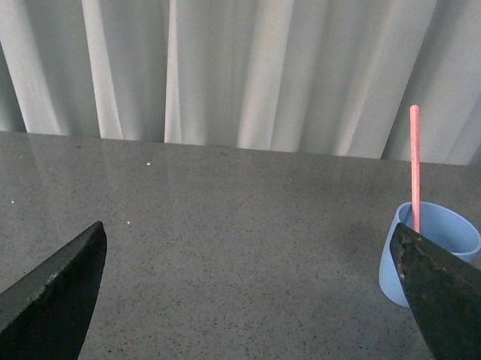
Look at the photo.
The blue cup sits 14.3 inches from the gripper's fingertips.
